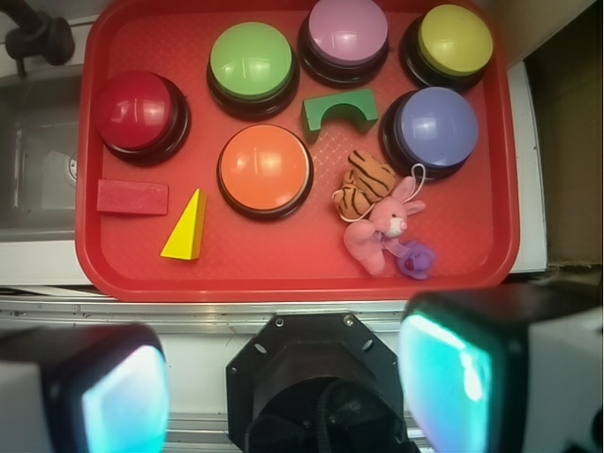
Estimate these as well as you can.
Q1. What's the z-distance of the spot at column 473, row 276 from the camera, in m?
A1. Roughly 0.286 metres from the viewpoint.

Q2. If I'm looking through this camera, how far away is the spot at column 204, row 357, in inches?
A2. I'd estimate 11.1 inches.

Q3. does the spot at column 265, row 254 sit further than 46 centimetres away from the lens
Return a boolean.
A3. false

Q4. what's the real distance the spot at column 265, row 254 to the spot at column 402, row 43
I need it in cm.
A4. Around 24.1 centimetres.

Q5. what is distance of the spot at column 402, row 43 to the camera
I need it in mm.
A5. Roughly 289 millimetres.

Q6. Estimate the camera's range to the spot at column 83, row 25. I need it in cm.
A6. About 29.6 centimetres.

